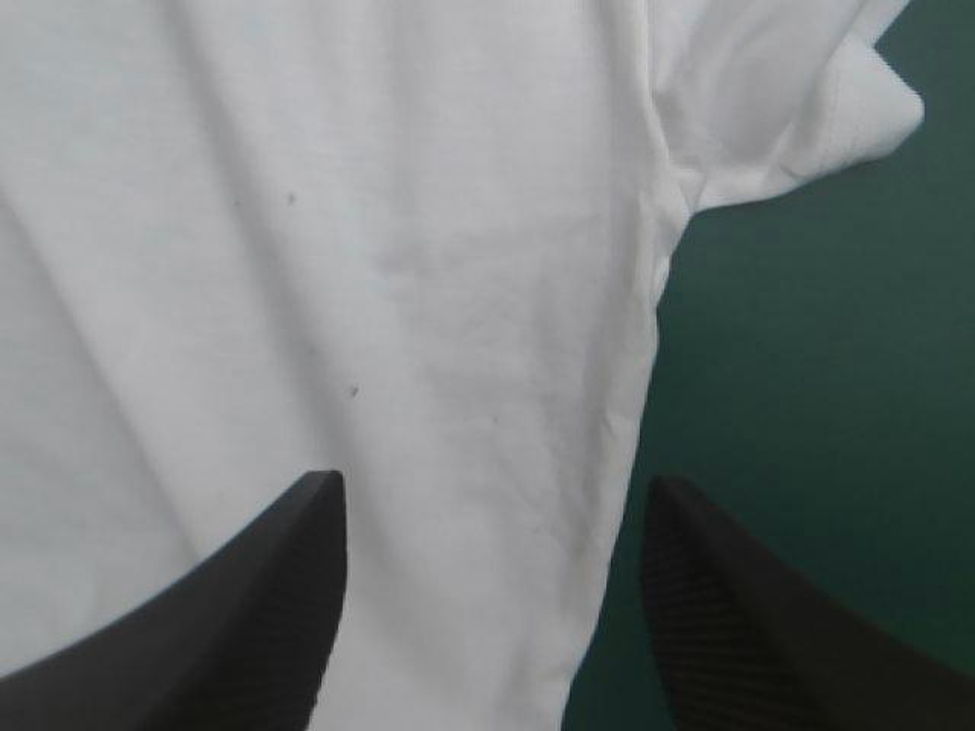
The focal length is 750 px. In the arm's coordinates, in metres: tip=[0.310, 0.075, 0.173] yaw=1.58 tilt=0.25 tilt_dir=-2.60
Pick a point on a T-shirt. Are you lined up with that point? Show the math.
T-shirt: at (357, 236)
Where the gripper would land: (532, 397)
Offset right in the image ≈ -0.049 m
Offset up in the image ≈ 0.043 m
Image right, in the arm's axes = (cos(yaw), sin(yaw)) = (cos(1.58), sin(1.58)) = (-0.009, 1.000)
Image up, in the arm's axes = (-sin(yaw), cos(yaw)) = (-1.000, -0.009)
Move = offset right × image right + offset up × image up = -0.049 × (-0.009, 1.000) + 0.043 × (-1.000, -0.009) = (-0.043, -0.049) m
Goal = tip + move = (0.310, 0.075) + (-0.043, -0.049) = (0.267, 0.026) m
Distance to move = √((-0.043)² + (-0.049)²) = 0.065 m
Lined up (within 0.02 m)? 0.065 ≥ 0.02, so no
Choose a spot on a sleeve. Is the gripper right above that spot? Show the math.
Sleeve: at (777, 95)
Where the gripper would land: (532, 397)
Offset right in the image ≈ 0.060 m
Offset up in the image ≈ 0.082 m
Image right, in the arm's axes = (cos(yaw), sin(yaw)) = (cos(1.58), sin(1.58)) = (-0.009, 1.000)
Image up, in the arm's axes = (-sin(yaw), cos(yaw)) = (-1.000, -0.009)
Move = offset right × image right + offset up × image up = 0.060 × (-0.009, 1.000) + 0.082 × (-1.000, -0.009) = (-0.083, 0.059) m
Goal = tip + move = (0.310, 0.075) + (-0.083, 0.059) = (0.227, 0.134) m
Distance to move = √((-0.083)² + 0.059²) = 0.102 m
Lined up (within 0.02 m)? 0.102 ≥ 0.02, so no
